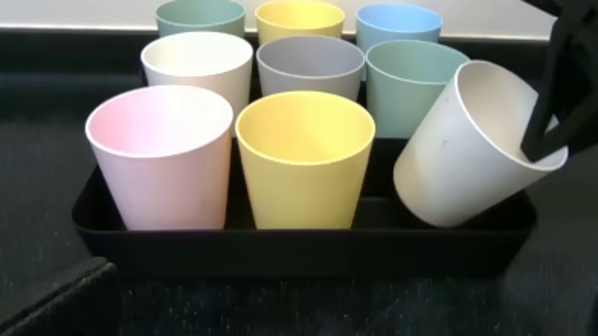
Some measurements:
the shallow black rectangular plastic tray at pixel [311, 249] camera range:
27.5 centimeters
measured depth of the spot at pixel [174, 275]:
28.8 centimeters
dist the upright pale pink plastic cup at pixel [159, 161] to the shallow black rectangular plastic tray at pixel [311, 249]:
9.4 centimeters
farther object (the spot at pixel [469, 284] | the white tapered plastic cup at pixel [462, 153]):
the spot at pixel [469, 284]
